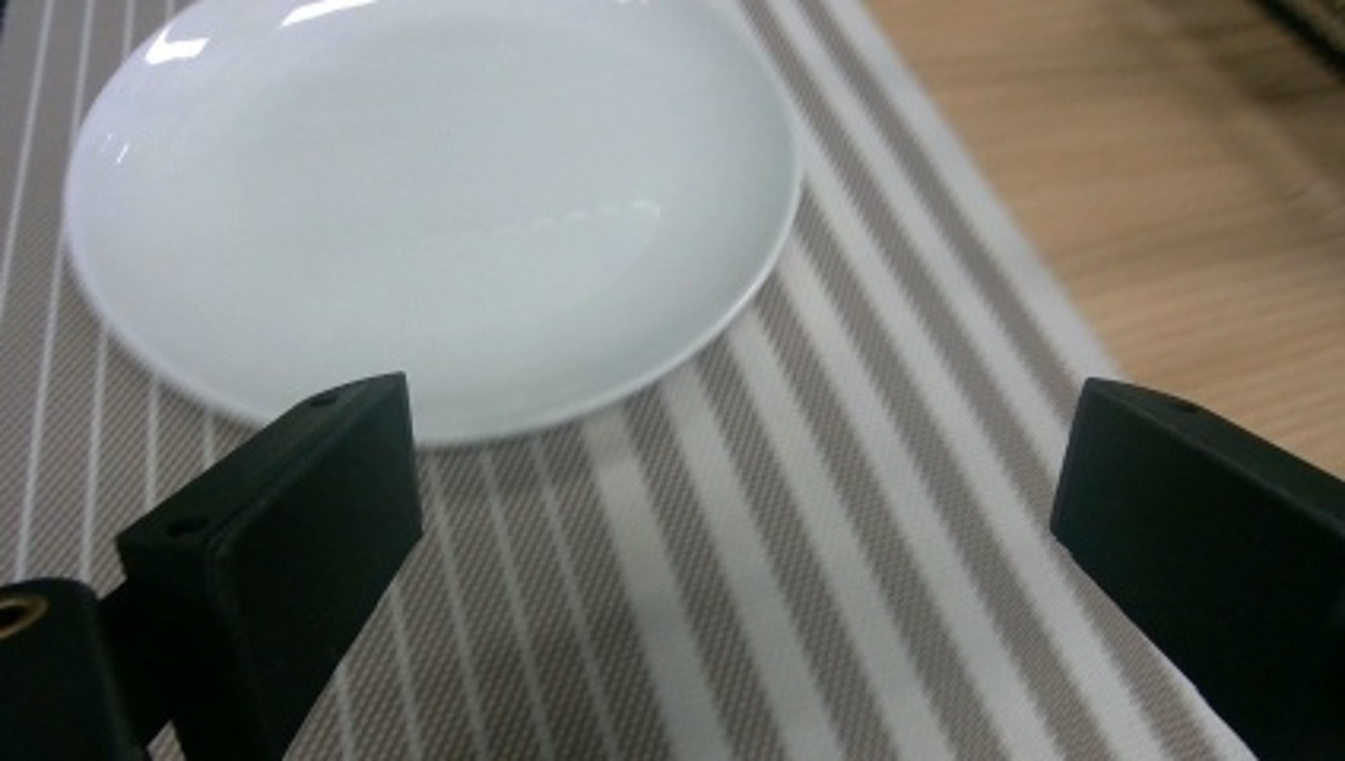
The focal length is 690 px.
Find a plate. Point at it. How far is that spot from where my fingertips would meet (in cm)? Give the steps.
Where the fingertips would meet: pixel (735, 420), depth ≈ 11.2 cm
Plate: pixel (429, 191), depth ≈ 20.7 cm
Ahead = object depth - fingertip depth = 20.7 - 11.2 = 9.5 cm
Right of the fingertips ≈ -8.3 cm
Down from the fingertips ≈ -6.4 cm
Distance = √(ahead² + right² + down²) = √(9.5² + (-8.3)² + (-6.4)²) = 14.1 cm
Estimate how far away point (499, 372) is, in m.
0.175
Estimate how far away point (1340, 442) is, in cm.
18.9
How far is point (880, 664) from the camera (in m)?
0.153
